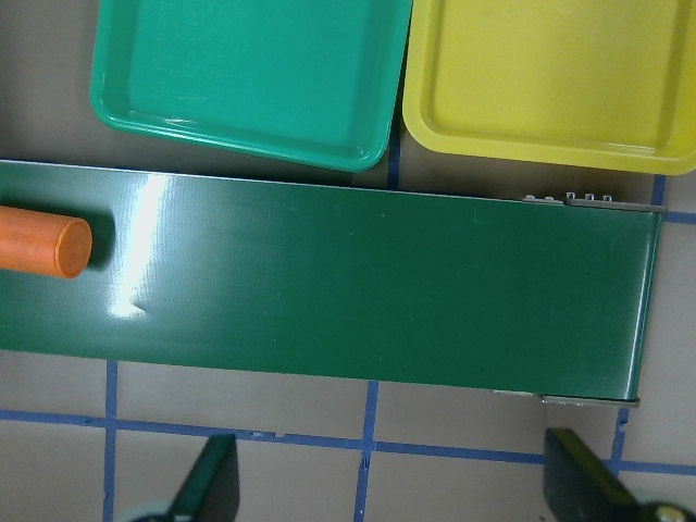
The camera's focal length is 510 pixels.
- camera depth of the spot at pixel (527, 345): 15.6 inches
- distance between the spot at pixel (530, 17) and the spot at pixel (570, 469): 16.1 inches
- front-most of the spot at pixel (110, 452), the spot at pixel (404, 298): The spot at pixel (404, 298)
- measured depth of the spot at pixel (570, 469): 5.0 inches
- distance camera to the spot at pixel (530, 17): 16.9 inches
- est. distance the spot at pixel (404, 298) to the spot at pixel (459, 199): 3.4 inches
